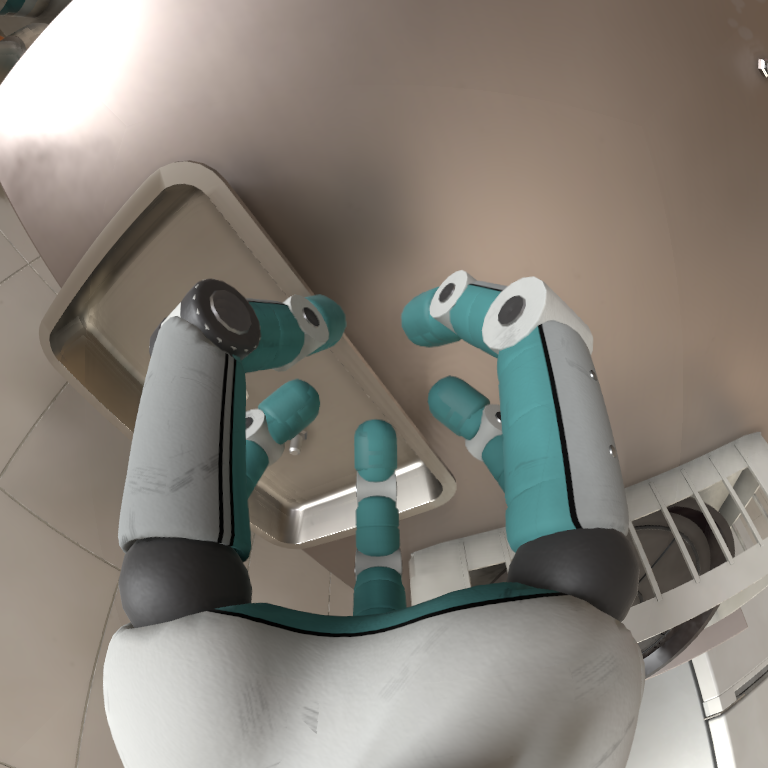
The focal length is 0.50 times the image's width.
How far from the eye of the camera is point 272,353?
0.085 meters

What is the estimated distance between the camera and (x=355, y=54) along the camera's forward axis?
131 millimetres

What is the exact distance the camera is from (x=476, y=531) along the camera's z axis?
37.9 centimetres

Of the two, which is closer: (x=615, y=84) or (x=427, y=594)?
(x=615, y=84)

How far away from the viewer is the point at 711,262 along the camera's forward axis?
0.192 m

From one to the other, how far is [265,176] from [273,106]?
3.7 cm

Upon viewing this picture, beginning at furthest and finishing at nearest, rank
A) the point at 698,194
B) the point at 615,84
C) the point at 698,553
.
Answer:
1. the point at 698,553
2. the point at 698,194
3. the point at 615,84

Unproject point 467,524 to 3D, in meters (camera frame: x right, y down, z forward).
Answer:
(0.086, 0.145, 0.369)

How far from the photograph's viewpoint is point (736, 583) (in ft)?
0.708

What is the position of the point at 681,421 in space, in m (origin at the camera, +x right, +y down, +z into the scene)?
(0.289, 0.036, 0.291)

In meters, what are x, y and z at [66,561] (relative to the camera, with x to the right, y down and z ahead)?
(-0.374, 0.209, 0.304)

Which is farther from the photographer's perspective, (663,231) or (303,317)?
(663,231)

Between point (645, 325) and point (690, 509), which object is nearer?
point (645, 325)

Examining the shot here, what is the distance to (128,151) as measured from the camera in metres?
0.148

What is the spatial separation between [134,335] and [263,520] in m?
0.183

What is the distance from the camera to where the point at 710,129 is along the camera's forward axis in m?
0.136

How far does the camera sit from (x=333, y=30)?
0.402 feet

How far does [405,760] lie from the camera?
0.071 feet

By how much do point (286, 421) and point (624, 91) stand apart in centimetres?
23.8

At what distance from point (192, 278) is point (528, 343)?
200 mm

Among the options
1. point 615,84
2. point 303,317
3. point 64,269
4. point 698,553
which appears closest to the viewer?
point 303,317

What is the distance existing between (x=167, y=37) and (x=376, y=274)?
180 mm
